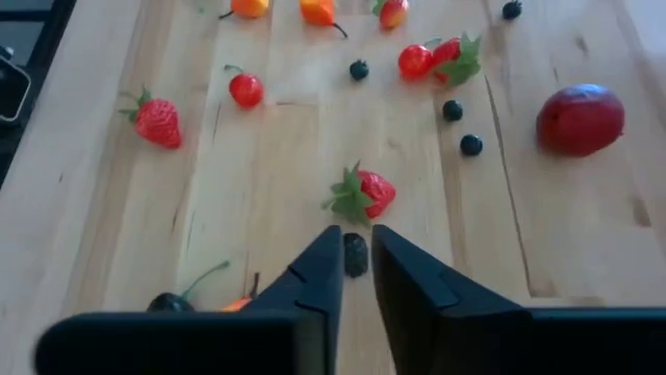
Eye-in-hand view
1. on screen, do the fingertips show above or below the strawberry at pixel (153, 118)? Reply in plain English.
The fingertips appear below the strawberry at pixel (153, 118) in the picture.
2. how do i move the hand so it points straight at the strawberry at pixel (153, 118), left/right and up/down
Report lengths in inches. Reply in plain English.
To point right at the strawberry at pixel (153, 118), I need to shift 5.2 in to the left and 0.7 in up.
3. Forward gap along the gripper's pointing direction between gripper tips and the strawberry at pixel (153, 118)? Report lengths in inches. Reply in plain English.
Only counting the approach direction, the strawberry at pixel (153, 118) is forward of the fingertip plane by 5.4 in.
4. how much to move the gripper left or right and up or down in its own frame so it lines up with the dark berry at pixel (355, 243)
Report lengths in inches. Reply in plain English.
To center the dark berry at pixel (355, 243) on the tool axis, the gripper moves 0.2 in to the right and 1.9 in down.
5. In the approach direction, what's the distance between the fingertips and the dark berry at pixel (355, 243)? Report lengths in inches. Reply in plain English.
The axial distance from the jaws to the dark berry at pixel (355, 243) is 3.4 in.
